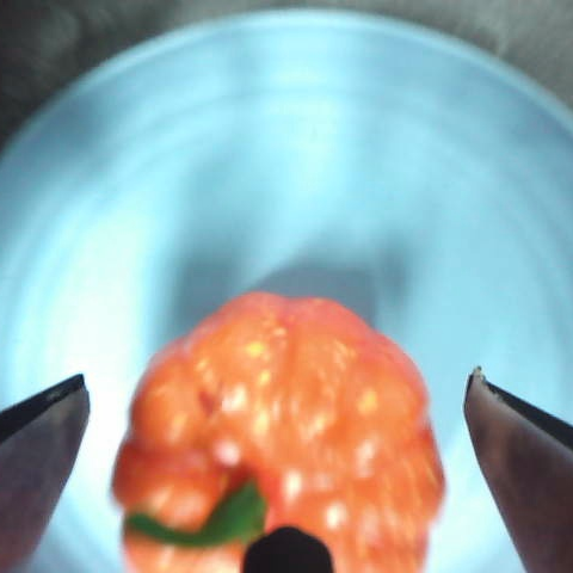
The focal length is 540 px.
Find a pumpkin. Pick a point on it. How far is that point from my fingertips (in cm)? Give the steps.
Where the fingertips would meet: at (278, 388), depth ~ 13.4 cm
Pumpkin: at (289, 442), depth ~ 11.1 cm
Forward = object depth - fingertip depth = 11.1 - 13.4 = -2.3 cm
Right of the fingertips ~ 0.2 cm
Down from the fingertips ~ 0.7 cm
Straight-line distance = sqrt(forward**2 + right**2 + down**2) = sqrt((-2.3)**2 + 0.2**2 + 0.7**2) = 2.4 cm
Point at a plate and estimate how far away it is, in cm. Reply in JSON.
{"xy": [270, 155], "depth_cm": 16.0}
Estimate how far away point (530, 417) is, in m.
0.108
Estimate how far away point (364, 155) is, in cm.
15.8
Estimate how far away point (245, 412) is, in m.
0.111
